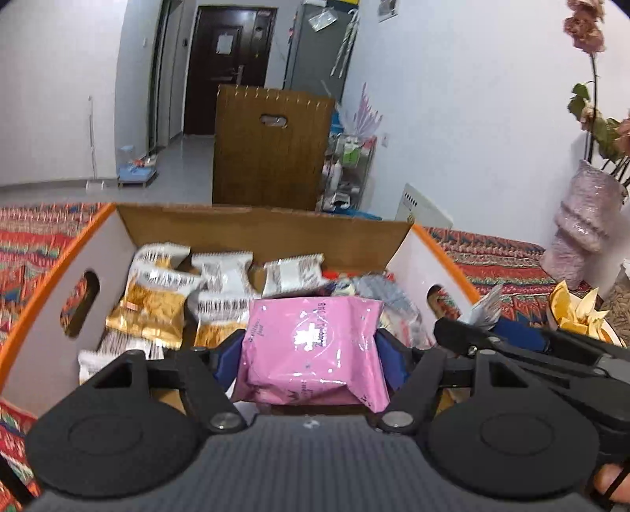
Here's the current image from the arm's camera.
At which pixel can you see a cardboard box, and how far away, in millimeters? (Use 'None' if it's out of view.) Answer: (256, 227), 289 mm
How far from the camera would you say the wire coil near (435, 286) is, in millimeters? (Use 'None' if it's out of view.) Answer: None
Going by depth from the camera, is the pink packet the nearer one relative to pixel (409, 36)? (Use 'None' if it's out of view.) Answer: Yep
